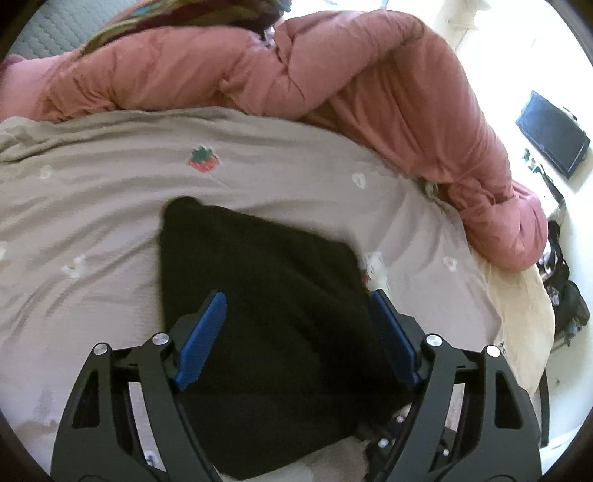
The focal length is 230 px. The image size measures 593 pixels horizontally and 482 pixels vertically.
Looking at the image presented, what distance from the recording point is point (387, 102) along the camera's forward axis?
1.325ft

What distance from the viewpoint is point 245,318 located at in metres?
0.169

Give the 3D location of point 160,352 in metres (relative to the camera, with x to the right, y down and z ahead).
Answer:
(-0.048, 0.041, 0.062)

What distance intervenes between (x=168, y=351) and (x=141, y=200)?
24.3 cm

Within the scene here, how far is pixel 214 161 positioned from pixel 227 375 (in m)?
0.296

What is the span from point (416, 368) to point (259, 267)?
15.3cm

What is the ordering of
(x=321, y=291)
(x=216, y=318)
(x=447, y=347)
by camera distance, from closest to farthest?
(x=447, y=347) → (x=216, y=318) → (x=321, y=291)

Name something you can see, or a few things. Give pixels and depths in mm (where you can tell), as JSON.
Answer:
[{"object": "dark screen", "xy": [552, 134]}, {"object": "striped pillow", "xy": [178, 14]}, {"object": "small black garment", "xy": [267, 296], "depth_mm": 181}, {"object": "bulky pink duvet", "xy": [333, 74], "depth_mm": 347}, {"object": "grey printed bedsheet", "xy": [92, 207]}]

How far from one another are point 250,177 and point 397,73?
1.193 ft

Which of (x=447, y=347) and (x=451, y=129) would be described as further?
(x=451, y=129)

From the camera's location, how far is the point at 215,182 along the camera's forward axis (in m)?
0.297

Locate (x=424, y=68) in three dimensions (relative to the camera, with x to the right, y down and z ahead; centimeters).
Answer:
(22.9, -29.9, 27.4)

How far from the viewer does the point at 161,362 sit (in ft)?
0.190

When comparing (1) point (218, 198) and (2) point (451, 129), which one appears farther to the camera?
(2) point (451, 129)

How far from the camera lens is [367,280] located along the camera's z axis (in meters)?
0.286

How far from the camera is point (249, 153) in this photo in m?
0.366

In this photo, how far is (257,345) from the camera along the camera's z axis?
0.156 metres

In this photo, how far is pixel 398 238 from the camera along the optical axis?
354 mm
